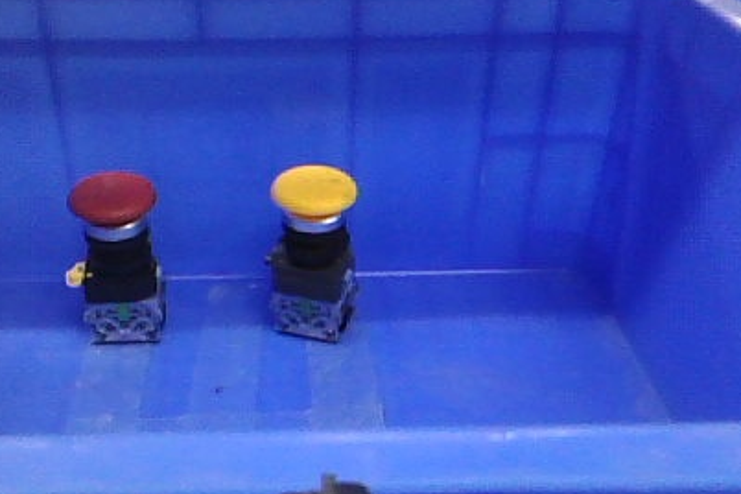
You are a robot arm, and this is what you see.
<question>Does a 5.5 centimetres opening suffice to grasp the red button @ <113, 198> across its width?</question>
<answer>yes</answer>
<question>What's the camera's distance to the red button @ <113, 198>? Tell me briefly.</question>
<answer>Approximately 38.7 centimetres.</answer>
